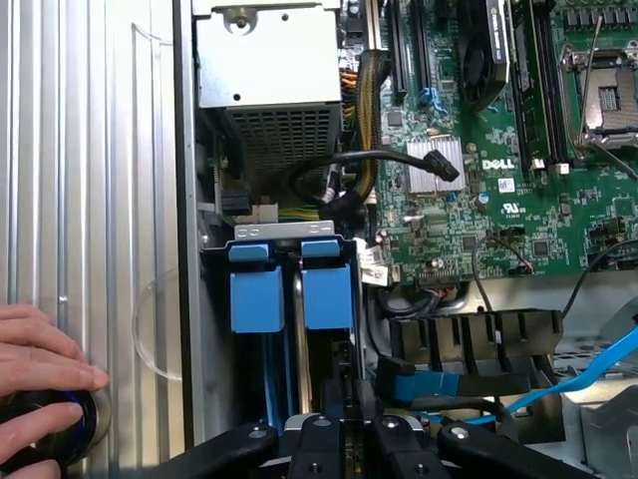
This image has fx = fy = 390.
**Question:** Kindly provide the distance between the spot at pixel (345, 348) and the spot at pixel (168, 280). In inches, please. Return JSON.
**Answer:** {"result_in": 8.4}

**Question:** how far between the spot at pixel (321, 327) and the spot at pixel (134, 237)
In inches, please. Return JSON.
**Answer:** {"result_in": 9.3}

**Question:** Tell me if the spot at pixel (73, 449) is farther away than the spot at pixel (219, 86). Return JSON.
**Answer:** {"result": true}

**Question:** I'm checking: the spot at pixel (134, 237) further than 6.9 inches from the camera? Return JSON.
**Answer:** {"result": true}

**Question:** Depth comparison between the spot at pixel (345, 348) and the spot at pixel (266, 190): which is farther? Return JSON.
**Answer:** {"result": "spot at pixel (266, 190)"}

